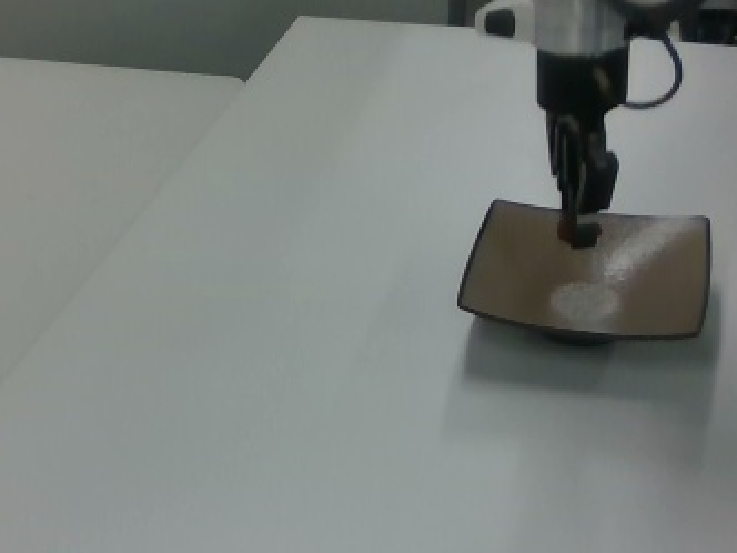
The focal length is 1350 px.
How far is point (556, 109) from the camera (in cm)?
113.5
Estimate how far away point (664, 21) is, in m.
0.979
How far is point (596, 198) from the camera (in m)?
1.160
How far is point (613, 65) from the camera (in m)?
1.108
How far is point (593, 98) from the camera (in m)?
1.118
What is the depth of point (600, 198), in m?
1.159
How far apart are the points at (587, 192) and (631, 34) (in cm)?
13.1
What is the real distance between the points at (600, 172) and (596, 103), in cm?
5.7
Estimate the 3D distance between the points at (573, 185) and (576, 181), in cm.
0.4
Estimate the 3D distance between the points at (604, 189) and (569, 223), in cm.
9.5
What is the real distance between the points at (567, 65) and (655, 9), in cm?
15.0
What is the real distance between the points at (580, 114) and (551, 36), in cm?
7.1
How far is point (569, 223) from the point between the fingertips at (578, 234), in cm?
1.6
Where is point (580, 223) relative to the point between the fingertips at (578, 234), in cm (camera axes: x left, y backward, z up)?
0.8, 3.7, 0.6
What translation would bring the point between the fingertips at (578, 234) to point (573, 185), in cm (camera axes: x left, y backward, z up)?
1.8, 5.4, 3.6
